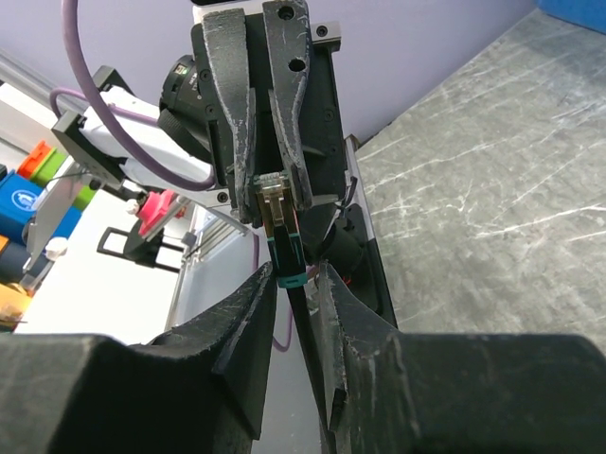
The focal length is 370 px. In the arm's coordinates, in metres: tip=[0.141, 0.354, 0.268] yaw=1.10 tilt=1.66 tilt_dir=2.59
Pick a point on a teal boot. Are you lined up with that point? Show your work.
Teal boot: at (289, 260)
Where the gripper would land if lowered straight down: (540, 433)
Error right in the image ≈ 0.011 m, ignoring height (the point only appears left of the landing spot because of the viewpoint)
Error up in the image ≈ -0.010 m, ignoring height (the point only appears above the landing spot because of the viewpoint)
Image right, in the arm's axes = (cos(yaw), sin(yaw)) = (cos(1.10), sin(1.10)) = (0.454, 0.891)
Image up, in the arm's axes = (-sin(yaw), cos(yaw)) = (-0.891, 0.454)
Move = error right * image right + error up * image up = 0.011 * (0.454, 0.891) + (-0.010) * (-0.891, 0.454) = (0.014, 0.005) m
New position = tip + move = (0.141, 0.354) + (0.014, 0.005) = (0.155, 0.359) m
Length of the move = sqrt(0.014^2 + 0.005^2) = 0.015 m
Lined up (within 0.02 m)? 0.015 < 0.02, so yes
